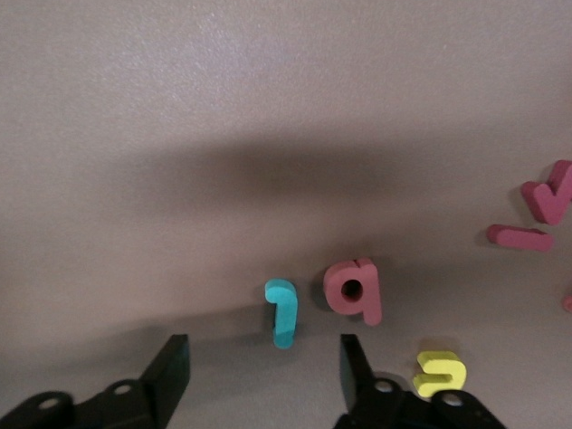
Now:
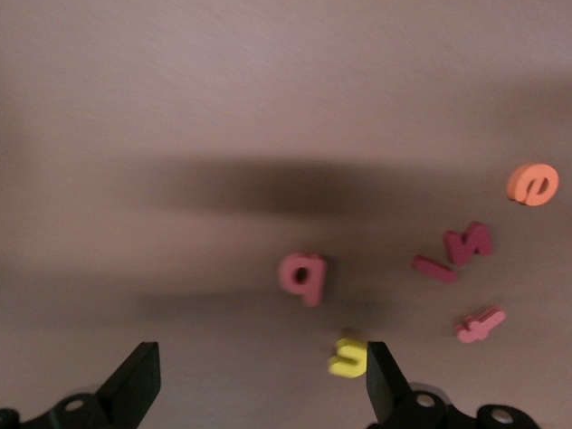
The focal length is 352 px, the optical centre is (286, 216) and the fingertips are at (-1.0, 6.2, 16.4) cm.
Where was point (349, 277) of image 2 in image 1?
[413, 274]
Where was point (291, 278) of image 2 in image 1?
[342, 296]
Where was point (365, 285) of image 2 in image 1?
[435, 279]
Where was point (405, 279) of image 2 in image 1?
[485, 259]
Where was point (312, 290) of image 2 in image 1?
[371, 304]
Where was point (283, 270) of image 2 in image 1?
[330, 288]
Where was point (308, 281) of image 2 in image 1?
[362, 294]
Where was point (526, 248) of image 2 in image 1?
out of view
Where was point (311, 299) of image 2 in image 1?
[373, 314]
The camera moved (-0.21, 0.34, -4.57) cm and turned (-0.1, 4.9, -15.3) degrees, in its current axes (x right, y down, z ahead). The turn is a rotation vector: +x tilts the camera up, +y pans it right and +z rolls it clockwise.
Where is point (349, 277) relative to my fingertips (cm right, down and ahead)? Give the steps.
In image 1: (413, 274)
Lens distortion: small
Without the rotation = (413, 274) rotated by (0.1, -4.9, 15.3) degrees = (361, 299)
Disparity in y = 299 - 277 = 22 px
Pixels from centre = 299 - 216 = 83 px
Depth = (focal length · move down - pixels from centre · move ahead) / disparity = (352 · 0.34 - 83 · (-4.57)) / 22 = (119.68 - (-379.31)) / 22 = 498.99 / 22 = 22.7 cm
Right of the camera = (x - centre x) · depth / focal length = (349 - 286) · 22.7 / 352 = 4.1 cm
Down from the camera = (y - centre y) · depth / focal length = (277 - 216) · 22.7 / 352 = 3.9 cm
From the fingertips = (right, down, depth) - fingertips = (4.1, 3.9, 22.7) - (-1.0, 6.2, 16.4) = (5.1, -2.3, 6.3) cm
Is that point where the fingertips would close? no
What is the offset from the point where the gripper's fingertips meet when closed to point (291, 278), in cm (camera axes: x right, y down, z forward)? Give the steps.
In image 1: (342, 296)
Lens distortion: small
Without the rotation = (342, 296) rotated by (0.1, -4.9, 15.3) degrees = (289, 303)
Disparity in y = 303 - 278 = 25 px
Pixels from centre = 303 - 216 = 87 px
Depth = (focal length · move down - pixels from centre · move ahead) / disparity = (352 · 0.34 - 87 · (-4.57)) / 25 = (119.68 - (-397.59)) / 25 = 517.27 / 25 = 20.7 cm
Right of the camera = (x - centre x) · depth / focal length = (291 - 286) · 20.7 / 352 = 0.3 cm
Down from the camera = (y - centre y) · depth / focal length = (278 - 216) · 20.7 / 352 = 3.6 cm
From the fingertips = (right, down, depth) - fingertips = (0.3, 3.6, 20.7) - (-1.0, 6.2, 16.4) = (1.3, -2.6, 4.3) cm
Is that point where the fingertips would close? no
